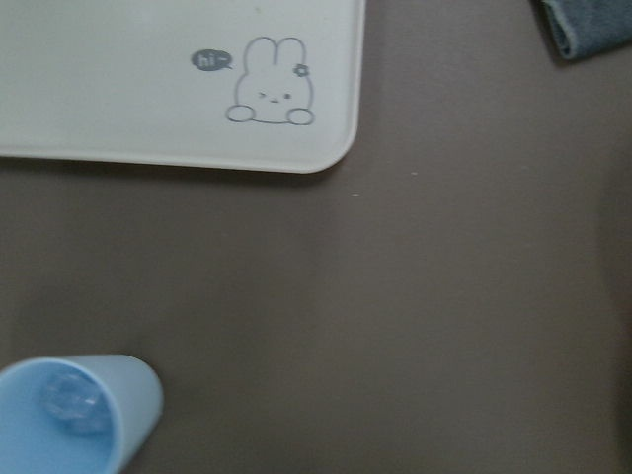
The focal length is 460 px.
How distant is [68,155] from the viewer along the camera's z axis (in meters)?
0.306

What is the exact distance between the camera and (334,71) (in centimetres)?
31.6

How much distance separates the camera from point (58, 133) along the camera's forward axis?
1.028 feet

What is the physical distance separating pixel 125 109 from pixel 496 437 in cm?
32.9

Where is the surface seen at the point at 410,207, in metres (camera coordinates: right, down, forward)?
(0.063, -0.019, 0.307)

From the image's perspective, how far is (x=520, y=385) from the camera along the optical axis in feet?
0.966

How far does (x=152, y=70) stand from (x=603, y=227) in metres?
0.326

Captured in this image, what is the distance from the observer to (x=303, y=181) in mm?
310

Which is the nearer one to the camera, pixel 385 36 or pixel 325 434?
pixel 325 434

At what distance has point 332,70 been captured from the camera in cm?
31.7

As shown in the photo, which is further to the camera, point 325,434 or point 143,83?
point 143,83

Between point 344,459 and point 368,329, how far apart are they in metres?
0.083

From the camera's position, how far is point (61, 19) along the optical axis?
323mm

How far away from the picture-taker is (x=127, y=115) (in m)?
0.314

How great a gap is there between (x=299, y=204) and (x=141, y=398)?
15.1cm

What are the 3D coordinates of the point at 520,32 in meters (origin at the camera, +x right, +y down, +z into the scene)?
(0.143, -0.143, 0.320)

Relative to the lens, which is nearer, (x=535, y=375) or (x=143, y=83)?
(x=535, y=375)

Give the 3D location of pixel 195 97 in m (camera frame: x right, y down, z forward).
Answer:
(-0.084, -0.096, 0.315)

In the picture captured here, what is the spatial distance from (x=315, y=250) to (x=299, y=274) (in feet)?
0.062

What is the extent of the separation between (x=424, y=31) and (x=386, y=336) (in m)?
0.213

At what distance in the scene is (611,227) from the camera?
30.5cm
